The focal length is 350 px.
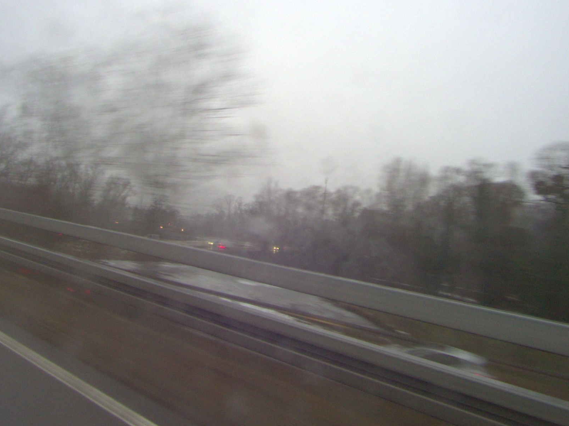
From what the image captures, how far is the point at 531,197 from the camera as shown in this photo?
40.2 metres

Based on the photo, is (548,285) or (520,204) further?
(520,204)

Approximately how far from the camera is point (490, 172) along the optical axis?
43733 mm

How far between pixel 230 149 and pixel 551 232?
132ft

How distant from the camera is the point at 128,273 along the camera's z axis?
364 inches

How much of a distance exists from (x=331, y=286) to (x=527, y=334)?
3112 centimetres

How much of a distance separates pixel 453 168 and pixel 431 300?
1847 centimetres

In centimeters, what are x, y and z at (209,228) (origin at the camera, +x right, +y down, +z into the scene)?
(-232, 45, 1075)

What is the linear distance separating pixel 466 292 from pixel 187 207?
150ft

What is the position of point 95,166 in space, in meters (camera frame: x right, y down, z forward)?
(-6.90, -1.63, 12.52)

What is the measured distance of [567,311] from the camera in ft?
111

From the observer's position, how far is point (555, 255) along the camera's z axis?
37139 millimetres

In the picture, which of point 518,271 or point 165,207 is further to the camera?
point 518,271

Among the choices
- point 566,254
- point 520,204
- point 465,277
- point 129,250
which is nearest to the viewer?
point 129,250

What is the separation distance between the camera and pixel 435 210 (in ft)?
169

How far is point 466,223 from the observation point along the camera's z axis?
4347 centimetres

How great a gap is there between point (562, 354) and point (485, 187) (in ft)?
66.2

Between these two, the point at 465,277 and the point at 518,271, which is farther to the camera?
the point at 465,277

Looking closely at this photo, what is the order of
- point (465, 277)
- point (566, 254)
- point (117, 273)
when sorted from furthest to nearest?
point (465, 277), point (566, 254), point (117, 273)

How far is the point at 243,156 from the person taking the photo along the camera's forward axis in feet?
35.5

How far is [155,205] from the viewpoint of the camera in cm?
1124

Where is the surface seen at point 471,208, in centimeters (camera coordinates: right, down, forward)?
(2257, -45, 4374)

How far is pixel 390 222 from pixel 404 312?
19355 mm
